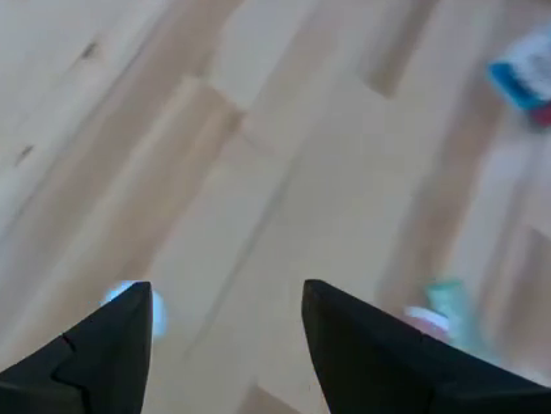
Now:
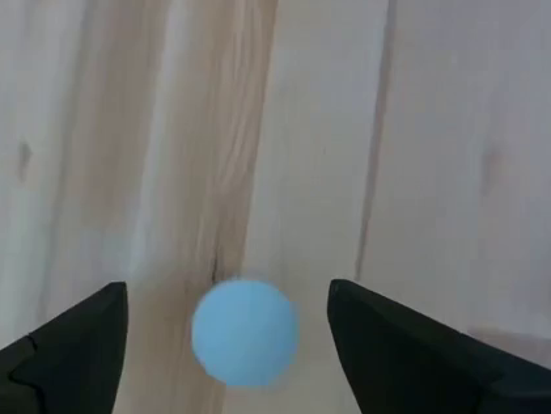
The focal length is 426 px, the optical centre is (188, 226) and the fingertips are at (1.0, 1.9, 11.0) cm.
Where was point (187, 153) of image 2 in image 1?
[134, 203]
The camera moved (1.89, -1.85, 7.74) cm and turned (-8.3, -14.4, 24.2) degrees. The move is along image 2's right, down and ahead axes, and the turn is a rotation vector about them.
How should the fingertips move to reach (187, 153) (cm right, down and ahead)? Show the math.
Same point in image 1: (134, 203)
Lens distortion: small
Corrected for the turn = (134, 203) rotated by (8.3, 14.4, -24.2) degrees = (221, 144)
Disparity in x = 221 − 187 = 34 px
Pixels from centre = 221 − 188 = 33 px
Depth = (focal length × move right − pixels from centre × move ahead) / disparity = (426 × 1.89 − 33 × 7.74) / 34 = (805.14 − 255.42) / 34 = 549.72 / 34 = 16.2 cm
Right of the camera = (x − centre x) × depth / focal length = (187 − 188) × 16.2 / 426 = 0.0 cm
Down from the camera = (y − centre y) × depth / focal length = (153 − 226) × 16.2 / 426 = -2.8 cm
Offset = (right, down, depth) − fingertips = (0.0, -2.8, 16.2) − (1.0, 1.9, 11.0) = (-1.0, -4.7, 5.2) cm
Between the fingers? no
